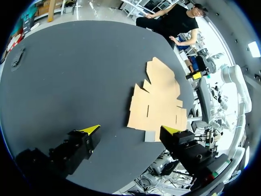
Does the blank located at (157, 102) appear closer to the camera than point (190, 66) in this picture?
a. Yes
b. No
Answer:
a
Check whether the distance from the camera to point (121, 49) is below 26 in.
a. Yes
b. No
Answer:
a
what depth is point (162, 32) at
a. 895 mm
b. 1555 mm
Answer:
a
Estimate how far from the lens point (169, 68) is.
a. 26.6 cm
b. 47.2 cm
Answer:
b
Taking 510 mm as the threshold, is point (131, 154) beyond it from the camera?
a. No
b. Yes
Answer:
a
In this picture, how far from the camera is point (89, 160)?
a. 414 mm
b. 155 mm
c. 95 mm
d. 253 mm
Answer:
b
